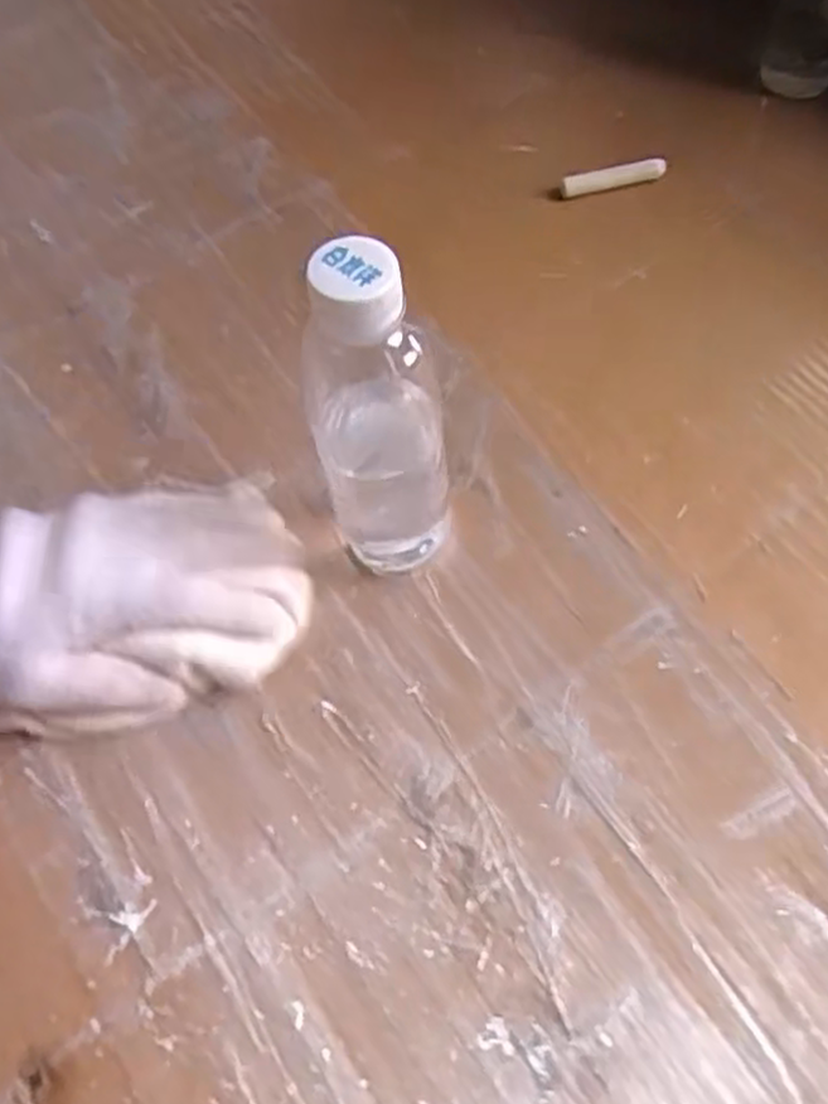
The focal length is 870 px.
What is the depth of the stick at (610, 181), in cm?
57.0
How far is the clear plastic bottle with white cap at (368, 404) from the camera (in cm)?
38.2
